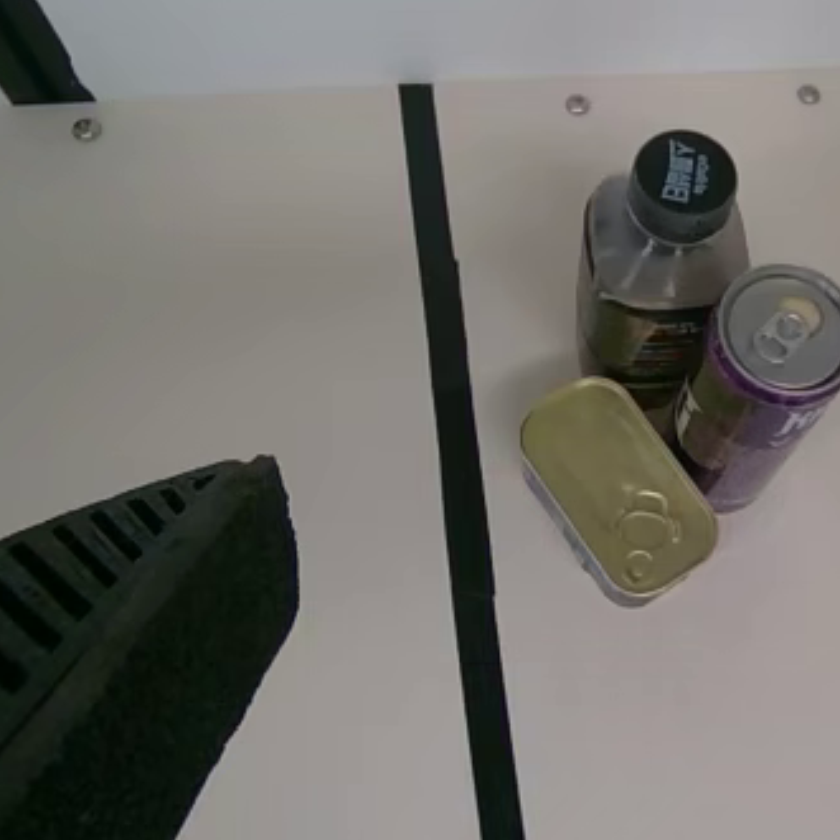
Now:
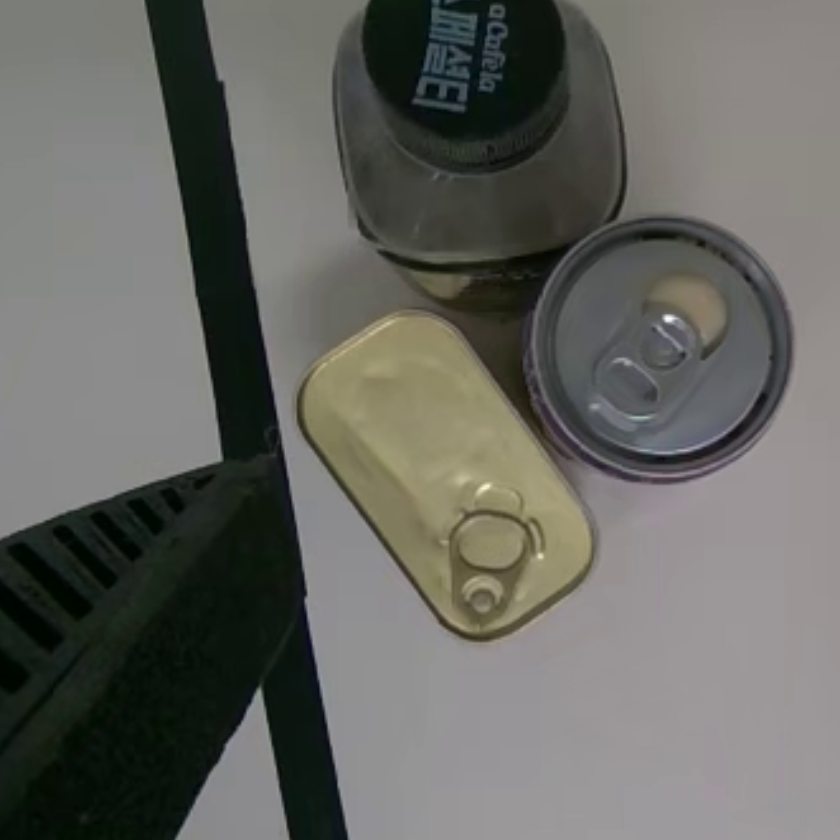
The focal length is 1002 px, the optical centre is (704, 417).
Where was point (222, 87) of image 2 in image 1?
[456, 264]
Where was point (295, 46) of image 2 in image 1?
[506, 241]
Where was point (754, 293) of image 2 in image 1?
[835, 307]
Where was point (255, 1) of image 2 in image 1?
[482, 214]
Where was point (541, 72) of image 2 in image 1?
[725, 186]
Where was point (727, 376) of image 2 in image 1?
[823, 347]
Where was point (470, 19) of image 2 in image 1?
[689, 161]
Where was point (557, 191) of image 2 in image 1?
[720, 264]
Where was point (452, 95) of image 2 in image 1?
[681, 194]
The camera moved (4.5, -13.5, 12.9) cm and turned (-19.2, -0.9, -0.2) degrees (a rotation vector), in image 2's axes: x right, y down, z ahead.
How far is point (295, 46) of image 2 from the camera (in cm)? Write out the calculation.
Same point in image 1: (506, 241)
Lens distortion: small
Without the rotation = (506, 241) rotated by (19.2, 0.9, 0.2) degrees = (500, -142)
Shift in x = 500 - 295 = 205 px
Pixels from centre = 500 - 704 = -204 px
Depth = (focal length * move right - pixels from centre * move ahead) / shift = (1002 * 4.5 - (-204) * 12.9) / 205 = (4509 - (-2631.6)) / 205 = 7140.6 / 205 = 34.8 cm
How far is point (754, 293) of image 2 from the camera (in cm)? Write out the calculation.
Same point in image 1: (835, 307)
Lens distortion: small
Without the rotation = (835, 307) rotated by (19.2, 0.9, 0.2) degrees = (866, -60)
Shift in y = -60 - 293 = -353 px
Pixels from centre = -60 - 417 = -477 px
Depth = (focal length * move down - pixels from centre * move ahead) / shift = (1002 * (-13.5) - (-477) * 12.9) / (-353) = (-13527 - (-6153.3)) / (-353) = -7373.7 / (-353) = 20.9 cm
